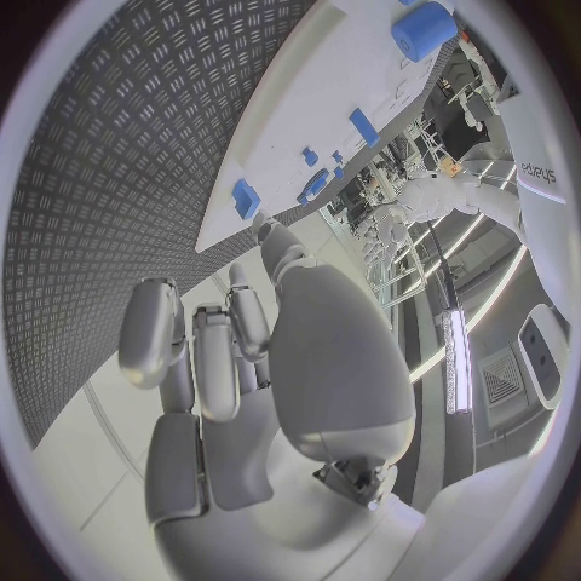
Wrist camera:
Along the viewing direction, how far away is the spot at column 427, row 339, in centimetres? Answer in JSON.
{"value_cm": 212.6}

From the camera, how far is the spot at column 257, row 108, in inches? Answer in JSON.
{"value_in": 3.1}

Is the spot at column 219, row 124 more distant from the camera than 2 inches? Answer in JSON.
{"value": true}

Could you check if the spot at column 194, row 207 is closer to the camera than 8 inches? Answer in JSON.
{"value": true}

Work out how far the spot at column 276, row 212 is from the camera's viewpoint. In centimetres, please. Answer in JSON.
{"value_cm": 30.4}

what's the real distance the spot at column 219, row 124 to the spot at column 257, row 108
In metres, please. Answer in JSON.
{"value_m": 0.025}

